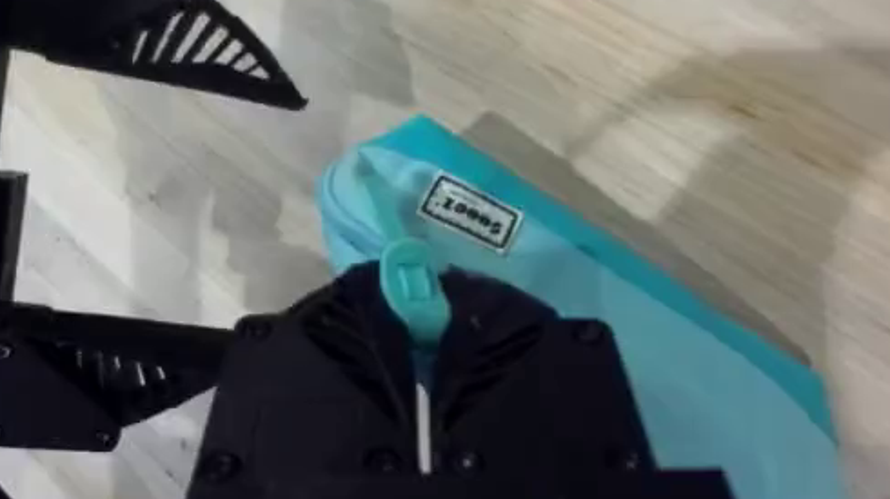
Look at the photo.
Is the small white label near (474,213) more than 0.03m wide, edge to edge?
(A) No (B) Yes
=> A
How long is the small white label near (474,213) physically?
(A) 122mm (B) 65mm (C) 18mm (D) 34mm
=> D
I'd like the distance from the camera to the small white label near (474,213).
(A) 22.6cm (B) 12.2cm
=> A
